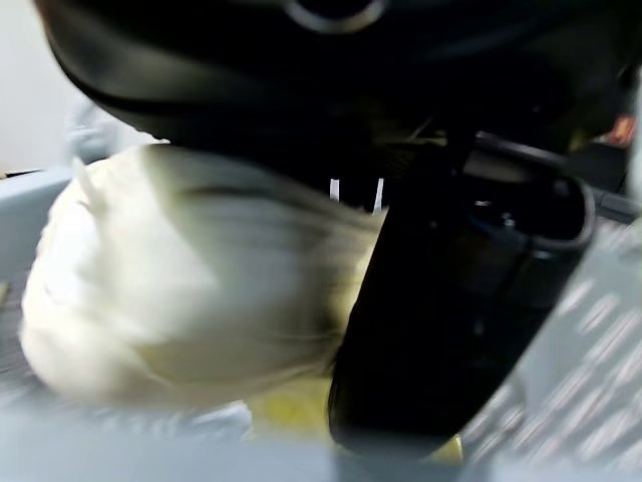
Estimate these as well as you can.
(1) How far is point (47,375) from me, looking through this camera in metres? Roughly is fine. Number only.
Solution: 0.07
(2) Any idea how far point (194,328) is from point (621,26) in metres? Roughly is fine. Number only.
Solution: 0.09
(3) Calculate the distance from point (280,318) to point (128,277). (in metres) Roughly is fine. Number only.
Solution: 0.03
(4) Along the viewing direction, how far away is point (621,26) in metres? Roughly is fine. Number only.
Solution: 0.04
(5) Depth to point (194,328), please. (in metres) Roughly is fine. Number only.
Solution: 0.07
